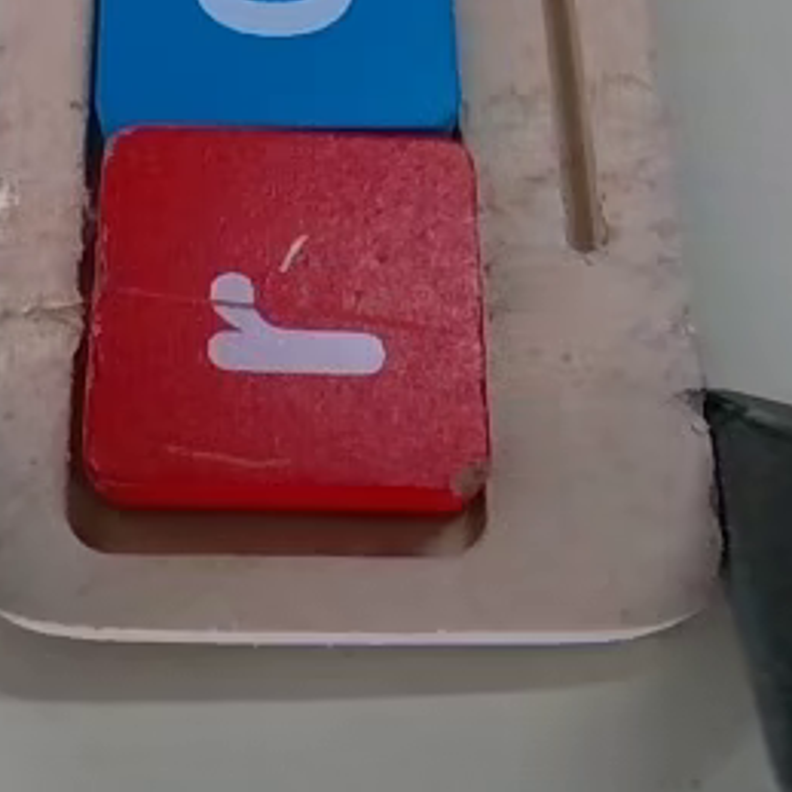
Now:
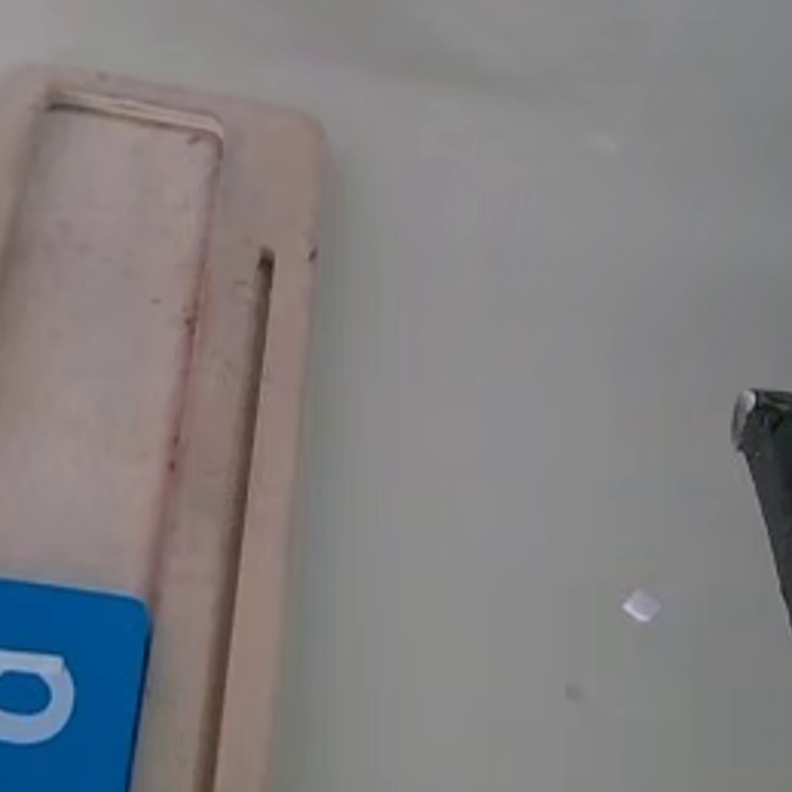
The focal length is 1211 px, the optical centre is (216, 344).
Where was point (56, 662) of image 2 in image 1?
out of view
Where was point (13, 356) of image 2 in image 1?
out of view
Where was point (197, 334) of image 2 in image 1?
out of view
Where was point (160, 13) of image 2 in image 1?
out of view
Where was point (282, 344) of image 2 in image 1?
out of view
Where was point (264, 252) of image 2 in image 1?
out of view
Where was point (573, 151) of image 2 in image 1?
out of view
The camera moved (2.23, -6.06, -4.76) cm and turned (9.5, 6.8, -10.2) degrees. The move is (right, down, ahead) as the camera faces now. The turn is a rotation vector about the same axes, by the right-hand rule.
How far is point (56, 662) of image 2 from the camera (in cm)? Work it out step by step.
Same point in image 1: out of view, so can't triangulate
Depth by eye ≈ 16.2 cm
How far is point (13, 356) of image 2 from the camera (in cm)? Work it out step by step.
Same point in image 1: out of view, so can't triangulate
Depth by eye ≈ 19.2 cm
